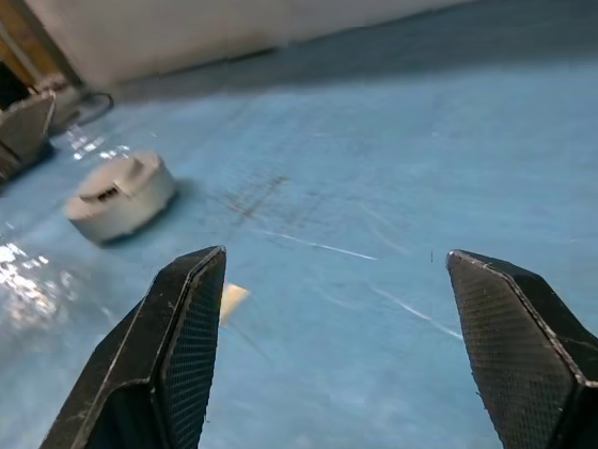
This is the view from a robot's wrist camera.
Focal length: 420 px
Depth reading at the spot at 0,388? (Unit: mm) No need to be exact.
Close to 237 mm.
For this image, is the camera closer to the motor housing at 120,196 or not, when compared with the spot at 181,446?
No
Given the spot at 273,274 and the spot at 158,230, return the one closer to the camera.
The spot at 273,274, by the look of it.
